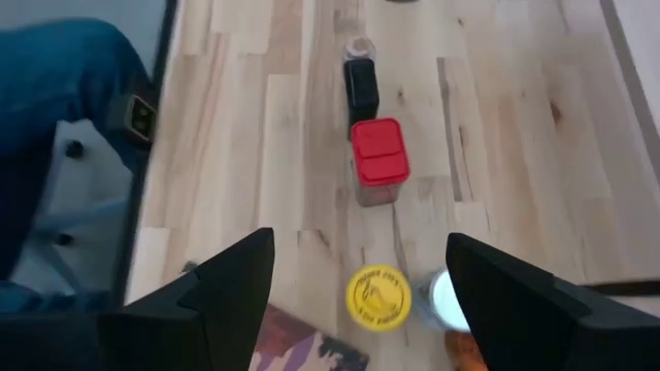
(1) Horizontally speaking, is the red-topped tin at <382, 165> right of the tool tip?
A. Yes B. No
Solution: A
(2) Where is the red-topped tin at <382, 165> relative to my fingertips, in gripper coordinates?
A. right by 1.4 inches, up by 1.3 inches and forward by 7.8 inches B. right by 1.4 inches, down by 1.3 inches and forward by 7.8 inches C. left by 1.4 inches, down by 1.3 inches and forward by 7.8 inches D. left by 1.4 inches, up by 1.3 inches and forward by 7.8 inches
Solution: B
